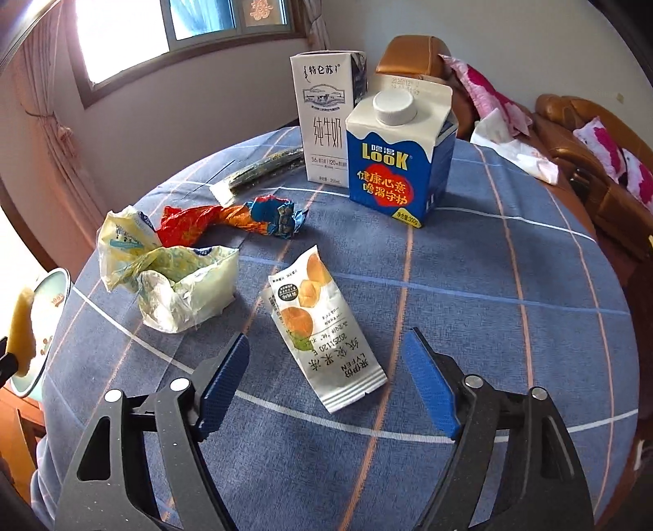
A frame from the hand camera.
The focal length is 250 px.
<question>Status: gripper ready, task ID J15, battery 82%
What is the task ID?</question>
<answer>The task ID is J15.</answer>
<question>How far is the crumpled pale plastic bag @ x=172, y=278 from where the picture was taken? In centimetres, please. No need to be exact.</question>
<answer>Around 15 centimeters</answer>
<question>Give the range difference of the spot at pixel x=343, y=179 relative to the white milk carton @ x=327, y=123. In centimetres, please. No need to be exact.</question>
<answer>Around 4 centimeters</answer>
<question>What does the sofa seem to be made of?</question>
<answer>The sofa seems to be made of brown leather.</answer>
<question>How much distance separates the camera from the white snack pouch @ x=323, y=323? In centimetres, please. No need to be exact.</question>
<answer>Around 13 centimeters</answer>
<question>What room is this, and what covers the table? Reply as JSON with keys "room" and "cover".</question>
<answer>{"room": "living room", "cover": "blue checked cloth"}</answer>
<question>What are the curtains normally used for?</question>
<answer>They are normally used to cover the window and block light.</answer>
